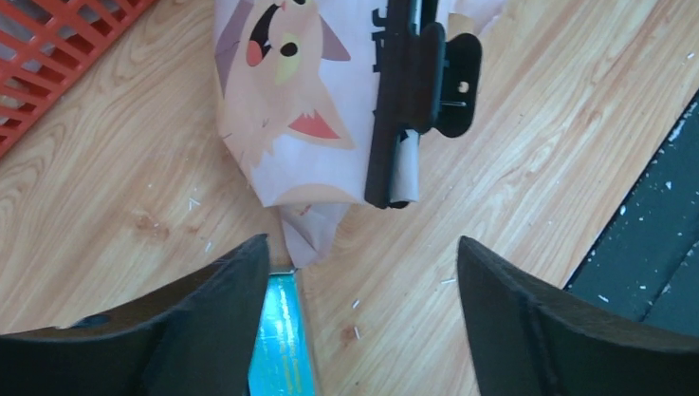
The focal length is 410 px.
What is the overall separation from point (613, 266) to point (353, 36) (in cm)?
27.7

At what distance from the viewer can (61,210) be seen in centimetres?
31.3

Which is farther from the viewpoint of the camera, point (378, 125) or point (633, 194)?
point (633, 194)

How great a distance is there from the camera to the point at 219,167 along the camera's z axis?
1.035 ft

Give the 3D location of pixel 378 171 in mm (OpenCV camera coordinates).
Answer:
(12, -11, 165)

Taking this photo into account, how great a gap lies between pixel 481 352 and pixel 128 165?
0.293 metres

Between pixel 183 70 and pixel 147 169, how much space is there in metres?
0.080

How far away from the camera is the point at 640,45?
1.063ft

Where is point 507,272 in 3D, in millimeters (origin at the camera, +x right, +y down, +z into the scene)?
(43, 20, 110)

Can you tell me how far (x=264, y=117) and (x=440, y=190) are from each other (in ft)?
0.535

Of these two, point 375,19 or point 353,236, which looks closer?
point 375,19

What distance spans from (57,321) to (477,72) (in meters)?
0.338

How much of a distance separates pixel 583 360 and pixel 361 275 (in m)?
0.254

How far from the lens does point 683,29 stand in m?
0.325

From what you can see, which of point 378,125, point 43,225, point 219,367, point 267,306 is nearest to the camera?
point 219,367

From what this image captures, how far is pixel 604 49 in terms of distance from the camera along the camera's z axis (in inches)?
12.74

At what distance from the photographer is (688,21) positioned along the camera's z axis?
0.326 metres

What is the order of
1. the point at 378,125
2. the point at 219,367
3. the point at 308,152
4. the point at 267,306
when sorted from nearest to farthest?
the point at 219,367
the point at 378,125
the point at 308,152
the point at 267,306

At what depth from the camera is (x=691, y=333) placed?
308 mm

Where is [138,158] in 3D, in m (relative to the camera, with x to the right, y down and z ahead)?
(-0.159, -0.030, 0.315)

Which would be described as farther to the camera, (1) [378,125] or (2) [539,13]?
(2) [539,13]

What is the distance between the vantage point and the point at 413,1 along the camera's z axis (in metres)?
0.149

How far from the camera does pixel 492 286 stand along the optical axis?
108mm
